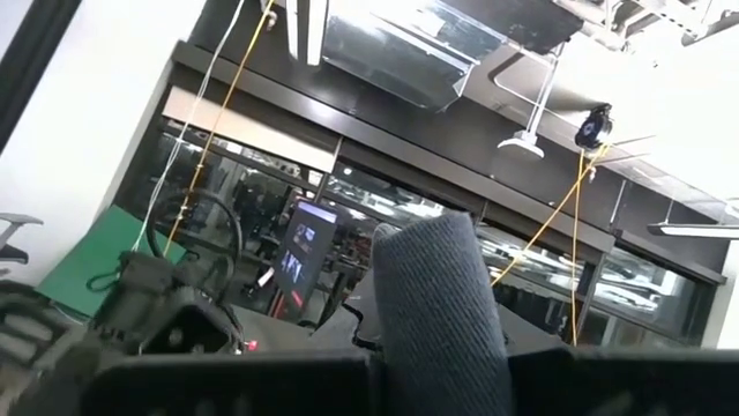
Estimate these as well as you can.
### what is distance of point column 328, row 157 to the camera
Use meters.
Roughly 3.369 meters.

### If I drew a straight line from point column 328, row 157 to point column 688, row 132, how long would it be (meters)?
Close to 2.789 meters.

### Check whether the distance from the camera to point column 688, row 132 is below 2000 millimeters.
no

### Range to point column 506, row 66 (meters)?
The camera is 2.804 meters from point column 506, row 66.

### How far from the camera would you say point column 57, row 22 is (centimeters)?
Depth: 52.4 centimeters.

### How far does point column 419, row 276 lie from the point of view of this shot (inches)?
Somewhere near 2.5 inches.

